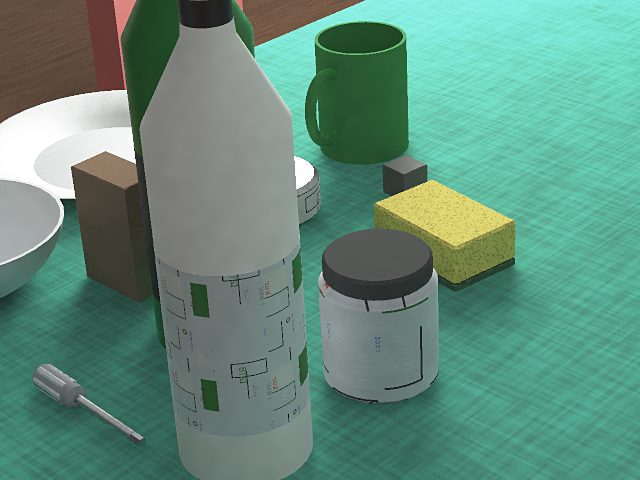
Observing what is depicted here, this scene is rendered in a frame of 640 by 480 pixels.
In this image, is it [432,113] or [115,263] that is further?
[432,113]

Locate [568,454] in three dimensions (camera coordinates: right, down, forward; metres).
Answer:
(0.158, 0.137, 0.920)

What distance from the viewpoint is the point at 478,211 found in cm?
112.7

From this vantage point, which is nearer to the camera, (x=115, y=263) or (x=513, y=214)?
(x=115, y=263)

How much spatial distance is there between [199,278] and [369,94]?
0.469 metres

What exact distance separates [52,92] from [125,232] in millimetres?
2205

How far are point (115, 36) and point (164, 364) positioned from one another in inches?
65.63

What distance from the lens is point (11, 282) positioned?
108.5 cm

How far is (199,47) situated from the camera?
2.600 ft

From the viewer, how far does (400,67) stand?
1272 millimetres

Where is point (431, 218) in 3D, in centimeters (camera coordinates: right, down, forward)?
(8.7, -1.7, 112.1)

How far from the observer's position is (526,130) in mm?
1343

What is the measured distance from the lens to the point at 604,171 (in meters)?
1.262

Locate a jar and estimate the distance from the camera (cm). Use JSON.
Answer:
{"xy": [379, 316], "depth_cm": 93.5}

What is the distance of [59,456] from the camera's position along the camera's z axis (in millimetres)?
944

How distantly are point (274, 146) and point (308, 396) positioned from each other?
18.7cm

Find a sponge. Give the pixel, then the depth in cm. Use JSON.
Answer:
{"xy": [452, 232], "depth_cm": 110.0}

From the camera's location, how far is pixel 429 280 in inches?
37.63

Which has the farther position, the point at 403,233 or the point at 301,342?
the point at 403,233
